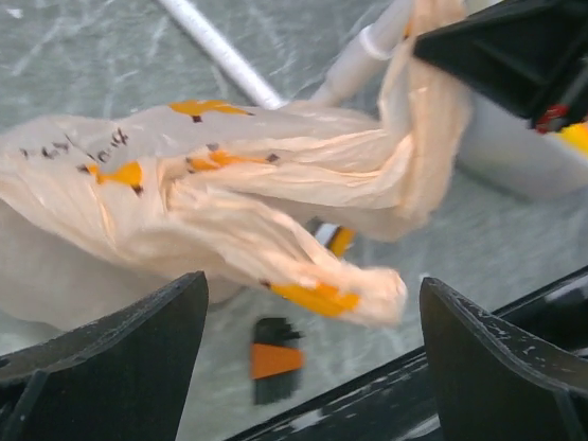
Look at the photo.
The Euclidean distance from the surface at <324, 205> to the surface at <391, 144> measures 67 millimeters.
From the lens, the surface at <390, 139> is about 309 millimeters away.
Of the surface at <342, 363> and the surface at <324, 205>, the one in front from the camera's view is the surface at <324, 205>.
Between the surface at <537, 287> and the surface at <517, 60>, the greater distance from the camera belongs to the surface at <537, 287>.
